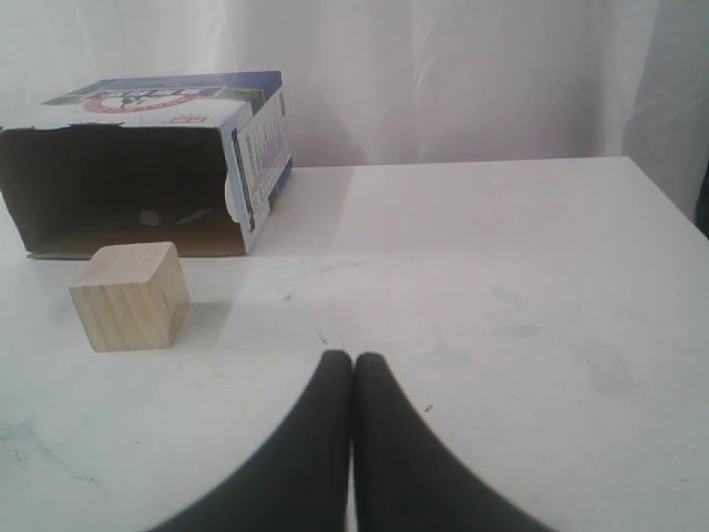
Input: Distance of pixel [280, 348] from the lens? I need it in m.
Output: 0.434 m.
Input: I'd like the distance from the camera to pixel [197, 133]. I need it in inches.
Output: 20.4 in.
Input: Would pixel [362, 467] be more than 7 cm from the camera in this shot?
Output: Yes.
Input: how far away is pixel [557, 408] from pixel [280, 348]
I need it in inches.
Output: 8.1 in.
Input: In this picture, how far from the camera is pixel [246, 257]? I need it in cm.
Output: 57.1 cm.
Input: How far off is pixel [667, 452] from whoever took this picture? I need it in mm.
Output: 321 mm.
